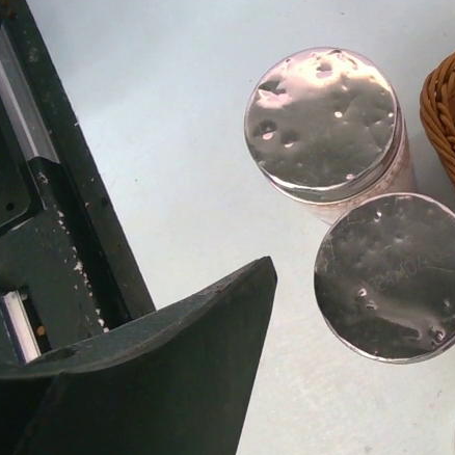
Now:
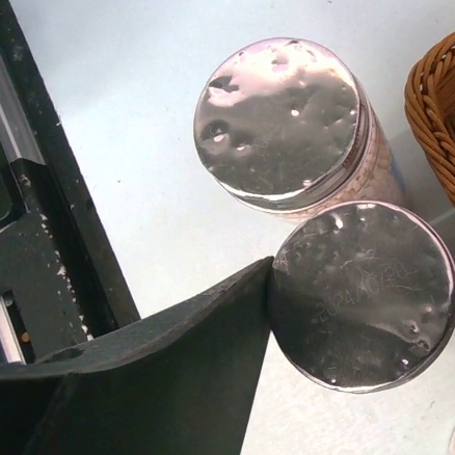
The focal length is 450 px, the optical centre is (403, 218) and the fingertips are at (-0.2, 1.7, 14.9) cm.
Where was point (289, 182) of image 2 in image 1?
[333, 176]
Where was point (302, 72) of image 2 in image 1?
[345, 78]
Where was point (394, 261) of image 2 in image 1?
[429, 246]
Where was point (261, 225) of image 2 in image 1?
[277, 221]
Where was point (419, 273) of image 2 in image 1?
[452, 257]
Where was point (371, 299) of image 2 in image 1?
[409, 280]
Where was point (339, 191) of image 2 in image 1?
[375, 185]
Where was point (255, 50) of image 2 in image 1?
[300, 57]
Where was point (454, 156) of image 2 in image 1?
out of view
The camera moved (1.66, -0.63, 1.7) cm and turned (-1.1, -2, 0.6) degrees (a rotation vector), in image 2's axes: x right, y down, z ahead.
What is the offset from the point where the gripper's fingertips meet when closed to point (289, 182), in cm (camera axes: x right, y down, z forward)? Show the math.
In image 1: (333, 176)
Lens distortion: small
Without the rotation = (333, 176) rotated by (1.1, 2, -0.6) degrees = (348, 168)
Parallax in x = 348 - 289 = 59 px
Pixels from centre = 348 - 403 = -55 px
Depth = (focal length * move right - pixels from centre * move ahead) / parallax = (450 * 1.66 - (-55) * 1.7) / 59 = (747 - (-93.5)) / 59 = 840.5 / 59 = 14.2 cm
Right of the camera = (x - centre x) * depth / focal length = (289 - 403) * 14.2 / 450 = -3.6 cm
Down from the camera = (y - centre y) * depth / focal length = (182 - 218) * 14.2 / 450 = -1.1 cm
From the fingertips = (right, down, depth) - fingertips = (-3.6, -1.1, 14.2) - (-0.2, 1.7, 14.9) = (-3.4, -2.8, -0.7) cm
Is that point where the fingertips would close? no
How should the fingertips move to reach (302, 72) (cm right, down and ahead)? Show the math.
In image 1: (345, 78)
Lens distortion: small
Without the rotation = (345, 78) rotated by (1.1, 2, -0.6) degrees = (359, 70)
Parallax in x = 359 - 302 = 57 px
Pixels from centre = 359 - 403 = -44 px
Depth = (focal length * move right - pixels from centre * move ahead) / parallax = (450 * 1.66 - (-44) * 1.7) / 57 = (747 - (-74.8)) / 57 = 821.8 / 57 = 14.4 cm
Right of the camera = (x - centre x) * depth / focal length = (302 - 403) * 14.4 / 450 = -3.2 cm
Down from the camera = (y - centre y) * depth / focal length = (72 - 218) * 14.4 / 450 = -4.7 cm
From the fingertips = (right, down, depth) - fingertips = (-3.2, -4.7, 14.4) - (-0.2, 1.7, 14.9) = (-3.0, -6.4, -0.5) cm
Is that point where the fingertips would close? no
